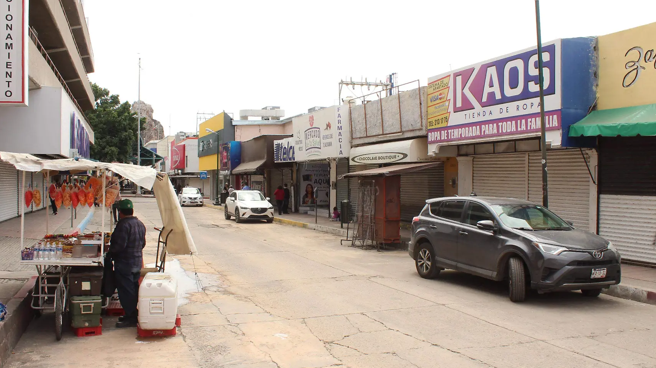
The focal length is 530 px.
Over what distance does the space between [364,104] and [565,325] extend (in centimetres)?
1546

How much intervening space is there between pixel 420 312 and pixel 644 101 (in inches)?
292

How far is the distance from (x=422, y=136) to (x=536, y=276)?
33.4ft

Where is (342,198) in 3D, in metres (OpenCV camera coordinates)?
(0.67, 0.71, 25.49)

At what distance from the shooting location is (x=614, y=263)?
28.9 ft

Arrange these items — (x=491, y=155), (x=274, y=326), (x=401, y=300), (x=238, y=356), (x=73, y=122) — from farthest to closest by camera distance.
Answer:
(x=73, y=122) > (x=491, y=155) > (x=401, y=300) > (x=274, y=326) > (x=238, y=356)

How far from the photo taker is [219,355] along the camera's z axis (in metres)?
6.09

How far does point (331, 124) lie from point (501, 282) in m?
14.5

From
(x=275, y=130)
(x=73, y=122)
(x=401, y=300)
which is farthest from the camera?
(x=275, y=130)

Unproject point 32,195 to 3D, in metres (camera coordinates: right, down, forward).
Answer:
(-4.64, 0.18, 8.18)

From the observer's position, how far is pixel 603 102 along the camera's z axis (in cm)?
1261

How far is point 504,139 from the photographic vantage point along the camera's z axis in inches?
567

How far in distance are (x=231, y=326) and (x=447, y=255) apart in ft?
16.4

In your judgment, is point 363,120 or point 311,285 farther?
point 363,120

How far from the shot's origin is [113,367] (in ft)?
18.5

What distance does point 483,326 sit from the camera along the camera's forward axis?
24.2 feet

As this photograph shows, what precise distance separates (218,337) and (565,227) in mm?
6522

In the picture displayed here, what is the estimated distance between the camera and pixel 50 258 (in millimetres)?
6744

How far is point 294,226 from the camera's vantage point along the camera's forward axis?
79.8ft

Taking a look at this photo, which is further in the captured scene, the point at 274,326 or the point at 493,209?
the point at 493,209

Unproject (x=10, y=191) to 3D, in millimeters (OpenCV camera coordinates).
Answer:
(-12308, 289, 20222)

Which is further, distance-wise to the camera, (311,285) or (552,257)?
(311,285)

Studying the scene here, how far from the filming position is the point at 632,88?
11.9 metres
